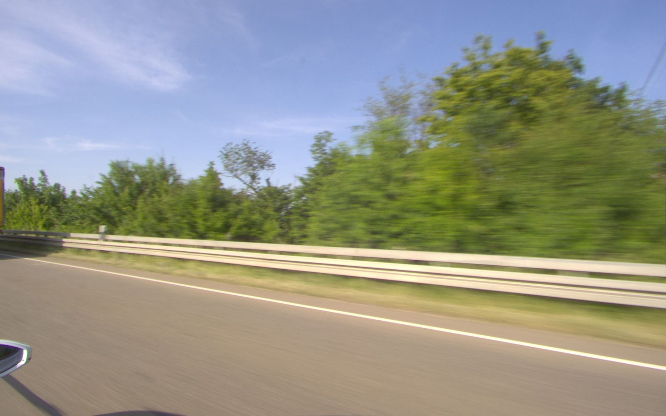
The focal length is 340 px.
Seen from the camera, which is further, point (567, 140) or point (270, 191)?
point (270, 191)

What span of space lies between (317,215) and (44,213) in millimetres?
26775

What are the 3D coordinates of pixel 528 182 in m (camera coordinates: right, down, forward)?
(4.79, -0.75, 8.34)

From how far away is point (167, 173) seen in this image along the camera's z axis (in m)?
21.5

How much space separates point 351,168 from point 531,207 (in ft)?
20.0

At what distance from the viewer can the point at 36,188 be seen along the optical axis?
29.4 m

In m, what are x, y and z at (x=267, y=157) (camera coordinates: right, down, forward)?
(-6.46, -5.41, 33.43)

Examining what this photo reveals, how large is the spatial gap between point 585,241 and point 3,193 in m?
18.2

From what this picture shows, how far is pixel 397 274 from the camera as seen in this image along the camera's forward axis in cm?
628

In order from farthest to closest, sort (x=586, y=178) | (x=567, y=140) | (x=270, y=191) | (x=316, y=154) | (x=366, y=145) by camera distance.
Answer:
(x=270, y=191), (x=316, y=154), (x=366, y=145), (x=567, y=140), (x=586, y=178)

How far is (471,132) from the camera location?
10781mm

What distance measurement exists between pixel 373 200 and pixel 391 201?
104cm

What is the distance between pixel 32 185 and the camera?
96.6ft

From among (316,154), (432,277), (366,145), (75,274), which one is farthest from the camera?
(316,154)

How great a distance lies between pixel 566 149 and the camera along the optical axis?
27.6ft

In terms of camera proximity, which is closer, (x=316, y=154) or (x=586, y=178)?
(x=586, y=178)

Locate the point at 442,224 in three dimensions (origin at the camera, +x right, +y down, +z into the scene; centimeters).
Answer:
(274, 25, 860)

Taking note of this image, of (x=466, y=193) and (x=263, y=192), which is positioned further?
(x=263, y=192)

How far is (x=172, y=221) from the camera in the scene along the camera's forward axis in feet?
50.3

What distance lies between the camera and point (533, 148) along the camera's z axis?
343 inches

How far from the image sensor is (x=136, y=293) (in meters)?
6.99

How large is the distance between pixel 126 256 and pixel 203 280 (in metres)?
5.00

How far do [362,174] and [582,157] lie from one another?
5613 mm
